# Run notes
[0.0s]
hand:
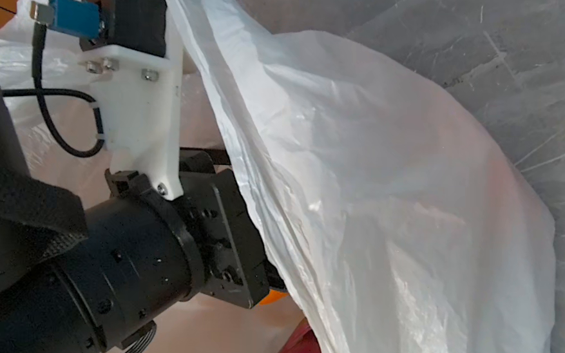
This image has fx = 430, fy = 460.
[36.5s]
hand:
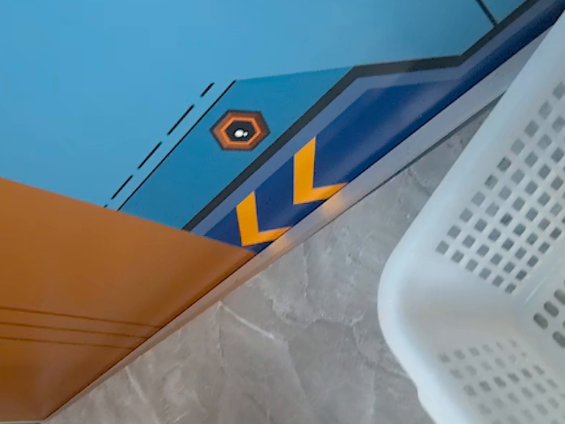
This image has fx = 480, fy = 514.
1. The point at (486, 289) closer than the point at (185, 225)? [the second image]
yes
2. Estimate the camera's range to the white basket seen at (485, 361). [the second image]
That's 9.8 in.
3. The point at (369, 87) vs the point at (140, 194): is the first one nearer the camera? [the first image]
yes
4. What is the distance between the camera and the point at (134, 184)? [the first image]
Its depth is about 8.5 in.
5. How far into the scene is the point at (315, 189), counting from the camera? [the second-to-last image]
The camera is 6.2 in from the point at (315, 189).
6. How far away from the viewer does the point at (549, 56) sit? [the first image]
Estimated at 10.1 in.
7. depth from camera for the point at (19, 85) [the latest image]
Its depth is about 13.2 in.
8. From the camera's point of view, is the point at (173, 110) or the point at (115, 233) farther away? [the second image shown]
The point at (115, 233).
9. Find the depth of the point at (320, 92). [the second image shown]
The camera is 14.9 in from the point at (320, 92).
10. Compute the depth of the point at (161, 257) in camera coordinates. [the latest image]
It's 20.7 in away.
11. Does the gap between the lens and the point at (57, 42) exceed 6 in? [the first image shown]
yes
